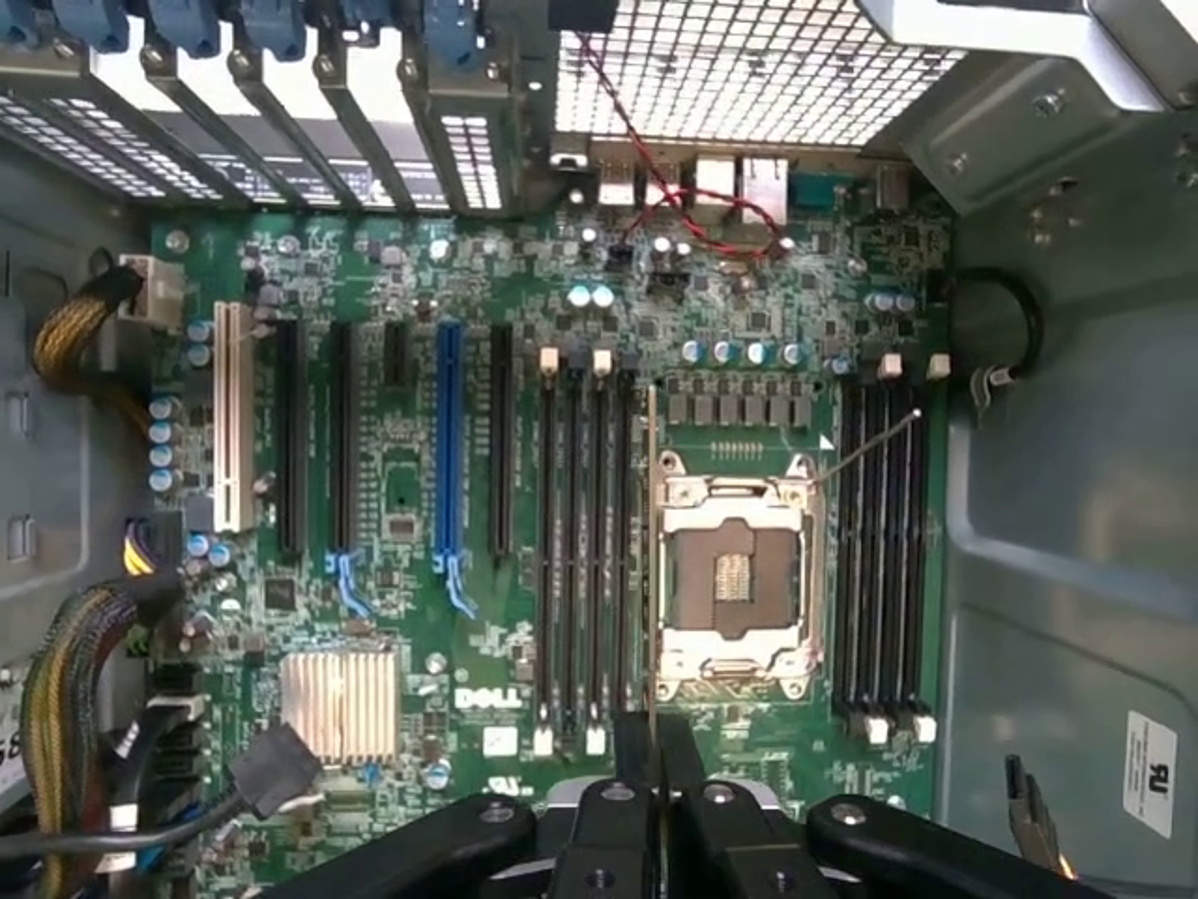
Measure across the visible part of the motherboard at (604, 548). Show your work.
Actual size ≈ 30.5 cm
Opposite edges: (187, 555), (938, 544)
Apparent size = sqrt((938 - 187)^2 + (555 - 544)^2) = 751 px
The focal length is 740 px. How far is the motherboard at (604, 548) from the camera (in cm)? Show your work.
Distance from the camera = focal length * actual size / apparent size = 740 * 30.5 / 751 = 30.1 cm
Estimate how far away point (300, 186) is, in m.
0.264
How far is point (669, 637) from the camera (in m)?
0.304
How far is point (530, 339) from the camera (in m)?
0.299
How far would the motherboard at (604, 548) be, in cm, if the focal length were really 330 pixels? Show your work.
Distance from the camera = focal length * actual size / apparent size = 330 * 30.5 / 751 = 13.4 cm
